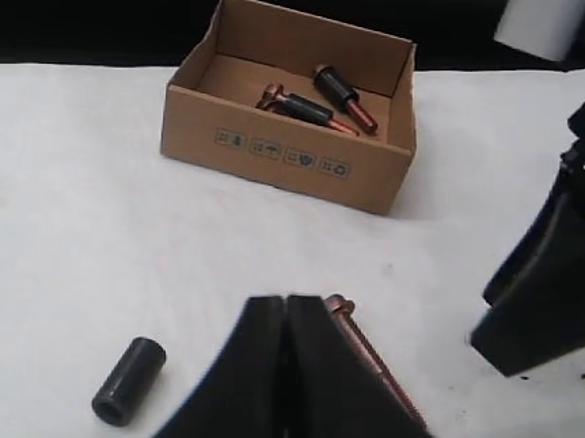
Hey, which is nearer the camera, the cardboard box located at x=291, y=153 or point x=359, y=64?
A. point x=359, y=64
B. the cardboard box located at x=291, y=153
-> B. the cardboard box located at x=291, y=153
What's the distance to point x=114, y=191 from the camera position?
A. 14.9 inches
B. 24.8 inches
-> A. 14.9 inches
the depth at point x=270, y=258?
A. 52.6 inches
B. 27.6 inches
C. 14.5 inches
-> C. 14.5 inches
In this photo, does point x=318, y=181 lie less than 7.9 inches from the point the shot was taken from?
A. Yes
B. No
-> B. No
